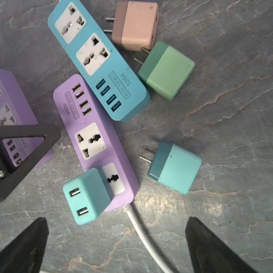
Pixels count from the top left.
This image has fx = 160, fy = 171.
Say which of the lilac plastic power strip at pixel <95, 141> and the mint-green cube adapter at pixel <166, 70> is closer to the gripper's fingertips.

lilac plastic power strip

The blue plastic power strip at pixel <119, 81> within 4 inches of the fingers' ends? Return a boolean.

false

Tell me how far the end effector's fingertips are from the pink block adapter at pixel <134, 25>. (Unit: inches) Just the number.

7.1

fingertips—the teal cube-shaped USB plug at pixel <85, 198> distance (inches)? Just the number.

2.3

